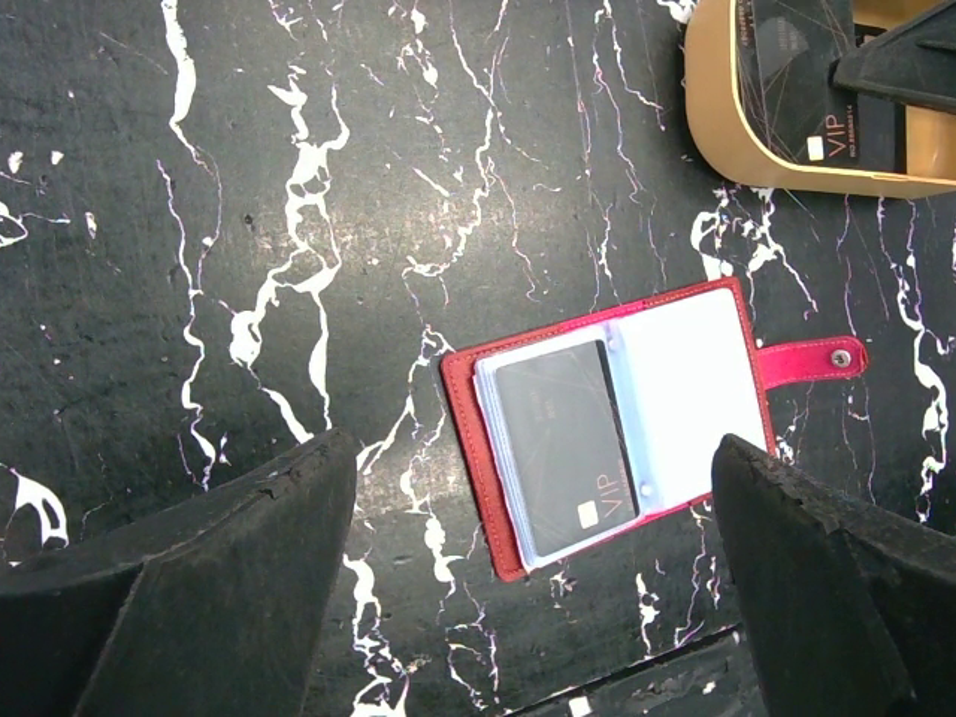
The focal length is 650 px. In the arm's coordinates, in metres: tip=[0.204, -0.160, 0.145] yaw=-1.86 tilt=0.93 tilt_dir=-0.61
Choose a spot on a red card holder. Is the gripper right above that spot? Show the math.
Red card holder: pixel (463, 433)
Spot straight below the gripper: (412, 403)
Error right in the image ≈ 0.020 m
Error up in the image ≈ -0.013 m
Image right, in the arm's axes = (cos(yaw), sin(yaw)) = (cos(-1.86), sin(-1.86)) = (-0.285, -0.958)
Image up, in the arm's axes = (-sin(yaw), cos(yaw)) = (0.958, -0.285)
Move = error right × image right + error up × image up = 0.020 × (-0.285, -0.958) + (-0.013) × (0.958, -0.285) = (-0.018, -0.015) m
New position = tip + move = (0.204, -0.160) + (-0.018, -0.015) = (0.186, -0.175) m
Length of the move = √((-0.018)² + (-0.015)²) = 0.023 m
Lined up (within 0.02 m)? 0.023 ≥ 0.02, so no
